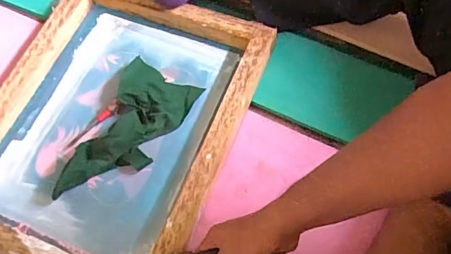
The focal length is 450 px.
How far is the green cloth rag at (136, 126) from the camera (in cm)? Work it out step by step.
Endpoints: (139, 56), (52, 200)
Real span ≈ 25.5 cm
Span in pixels = sqrt((139 - 52)^2 + (200 - 56)^2) = 168 px
Distance from the camera = focal length * real span / span in pixels = 450 * 25.5 / 168 = 68.3 cm
